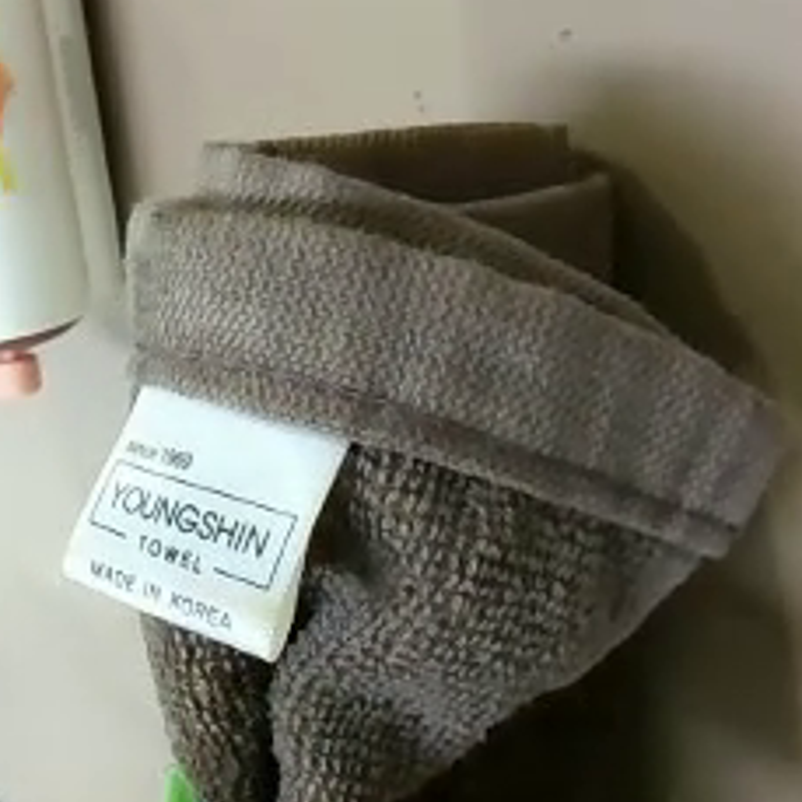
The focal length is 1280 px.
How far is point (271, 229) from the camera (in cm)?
12.0
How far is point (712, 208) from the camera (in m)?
0.164
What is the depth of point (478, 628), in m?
0.118
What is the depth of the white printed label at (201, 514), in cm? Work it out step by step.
Real size ≈ 2.1 cm
Edge pixels: (168, 622), (234, 412)
Size in pixels = sqrt((234 - 168)^2 + (622 - 412)^2) = 220 px
Distance from the camera = focal length * real size / size in pixels = 1280 * 2.1 / 220 = 12.2 cm
